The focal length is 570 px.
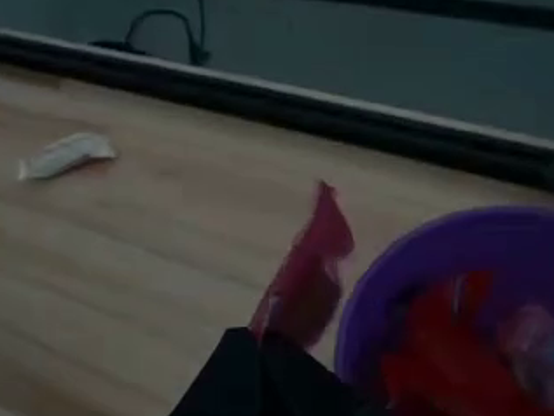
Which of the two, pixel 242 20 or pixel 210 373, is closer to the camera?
pixel 210 373

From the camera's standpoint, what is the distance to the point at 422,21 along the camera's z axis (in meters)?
1.622

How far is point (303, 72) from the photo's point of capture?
159.0 cm

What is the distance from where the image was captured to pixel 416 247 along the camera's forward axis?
270 mm

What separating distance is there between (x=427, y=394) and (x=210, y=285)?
6.70 inches

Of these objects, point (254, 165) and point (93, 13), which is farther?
point (93, 13)

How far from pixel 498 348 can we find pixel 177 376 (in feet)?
0.631

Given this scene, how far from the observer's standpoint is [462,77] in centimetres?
150.7

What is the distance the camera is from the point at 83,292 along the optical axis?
15.87 inches

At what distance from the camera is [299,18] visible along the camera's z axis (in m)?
1.697

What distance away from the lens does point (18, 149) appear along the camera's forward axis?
0.482m

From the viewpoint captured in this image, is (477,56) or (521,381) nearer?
(521,381)

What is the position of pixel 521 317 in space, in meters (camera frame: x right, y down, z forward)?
(0.126, 0.058, 0.311)

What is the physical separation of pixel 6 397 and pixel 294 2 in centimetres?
156.1

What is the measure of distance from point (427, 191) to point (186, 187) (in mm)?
175

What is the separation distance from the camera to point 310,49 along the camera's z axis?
1.629m

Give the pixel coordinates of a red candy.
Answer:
[304, 277]

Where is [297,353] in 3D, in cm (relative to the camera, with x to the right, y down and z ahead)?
(0.3, 2.4, 9.2)
